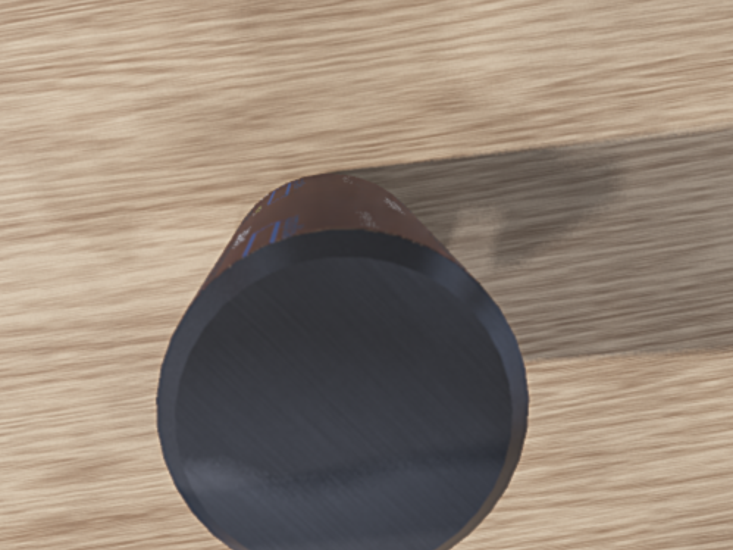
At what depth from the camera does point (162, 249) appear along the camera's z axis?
0.248 metres

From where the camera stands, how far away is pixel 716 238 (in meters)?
0.260

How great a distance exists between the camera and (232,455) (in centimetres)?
13.5

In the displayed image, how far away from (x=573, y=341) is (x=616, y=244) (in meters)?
0.035

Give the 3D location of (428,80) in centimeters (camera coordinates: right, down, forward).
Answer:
(1.9, -6.1, 24.3)

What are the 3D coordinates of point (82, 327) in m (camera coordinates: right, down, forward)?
(-0.093, 0.017, 0.252)

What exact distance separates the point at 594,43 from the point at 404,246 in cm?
14.6

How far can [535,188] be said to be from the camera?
0.828 feet

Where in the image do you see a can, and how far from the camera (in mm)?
(341, 388), 133 mm

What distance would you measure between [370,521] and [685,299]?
0.547 feet

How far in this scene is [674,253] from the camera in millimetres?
260

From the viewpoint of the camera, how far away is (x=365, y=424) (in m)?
0.135

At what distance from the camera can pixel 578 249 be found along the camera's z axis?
0.258 meters

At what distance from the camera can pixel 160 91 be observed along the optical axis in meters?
0.238
